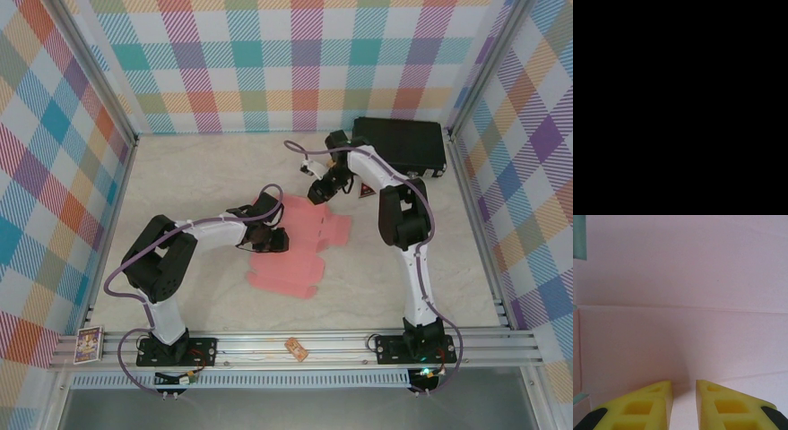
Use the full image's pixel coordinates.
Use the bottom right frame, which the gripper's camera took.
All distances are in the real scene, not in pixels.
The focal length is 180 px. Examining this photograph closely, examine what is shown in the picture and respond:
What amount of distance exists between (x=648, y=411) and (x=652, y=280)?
5.5 cm

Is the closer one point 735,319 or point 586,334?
point 586,334

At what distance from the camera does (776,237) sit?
99 millimetres

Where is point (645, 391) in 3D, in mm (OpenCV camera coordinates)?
(-15, 30, 76)

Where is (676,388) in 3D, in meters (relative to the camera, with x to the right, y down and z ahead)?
(-0.002, 0.036, 0.095)

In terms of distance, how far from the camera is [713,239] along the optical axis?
86mm

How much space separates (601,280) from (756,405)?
77 mm

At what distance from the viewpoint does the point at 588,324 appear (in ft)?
0.238

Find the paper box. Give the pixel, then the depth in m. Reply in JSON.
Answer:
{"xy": [693, 282], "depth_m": 0.086}

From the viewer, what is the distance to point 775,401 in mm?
124

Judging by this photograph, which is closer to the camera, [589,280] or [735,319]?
[589,280]

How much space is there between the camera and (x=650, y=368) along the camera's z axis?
0.086 metres

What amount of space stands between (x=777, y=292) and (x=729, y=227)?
49 millimetres

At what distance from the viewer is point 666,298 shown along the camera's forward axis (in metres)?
0.082

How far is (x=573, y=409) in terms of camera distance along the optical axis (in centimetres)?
7.5

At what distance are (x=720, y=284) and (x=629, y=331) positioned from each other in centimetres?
5.2

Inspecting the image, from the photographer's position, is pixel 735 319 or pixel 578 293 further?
pixel 735 319

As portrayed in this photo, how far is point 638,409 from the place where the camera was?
70mm
